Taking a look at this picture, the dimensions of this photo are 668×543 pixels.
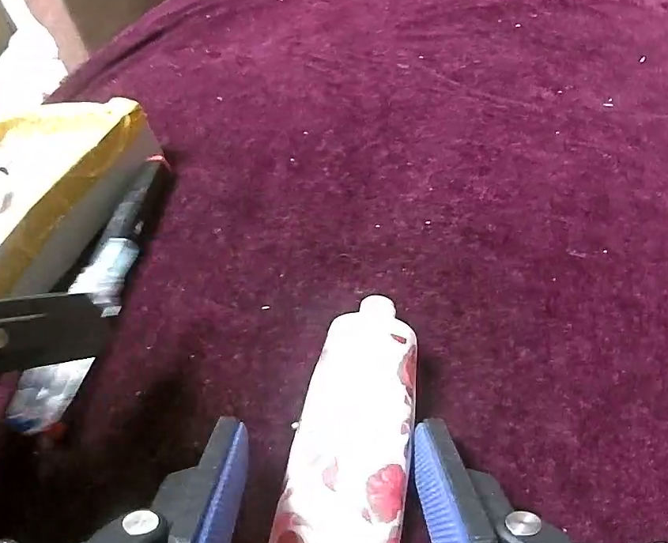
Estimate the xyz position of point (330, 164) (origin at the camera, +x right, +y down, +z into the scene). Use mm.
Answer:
(-1, -46, 208)

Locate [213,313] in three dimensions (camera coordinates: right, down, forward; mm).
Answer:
(-43, 15, 169)

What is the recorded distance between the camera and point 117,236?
0.635 feet

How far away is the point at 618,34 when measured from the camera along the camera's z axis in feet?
0.766

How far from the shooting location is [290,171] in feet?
0.696

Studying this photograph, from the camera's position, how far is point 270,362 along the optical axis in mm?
150

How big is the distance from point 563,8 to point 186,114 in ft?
0.841

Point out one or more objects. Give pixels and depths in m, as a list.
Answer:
- white rose hand cream tube (346,511): 0.099 m

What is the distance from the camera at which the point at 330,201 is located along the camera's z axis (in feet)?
0.630

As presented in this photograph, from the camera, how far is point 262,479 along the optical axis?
12.5 cm

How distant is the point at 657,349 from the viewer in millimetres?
118

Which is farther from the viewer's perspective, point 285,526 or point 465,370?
point 465,370

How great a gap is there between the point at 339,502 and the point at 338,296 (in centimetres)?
7.4

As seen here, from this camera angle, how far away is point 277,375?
0.481 ft

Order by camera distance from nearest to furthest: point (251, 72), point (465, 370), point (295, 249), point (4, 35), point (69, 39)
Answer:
point (465, 370)
point (295, 249)
point (251, 72)
point (69, 39)
point (4, 35)

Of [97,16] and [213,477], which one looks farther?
[97,16]

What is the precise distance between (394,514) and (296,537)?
24 mm

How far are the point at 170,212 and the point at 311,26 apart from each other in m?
0.193
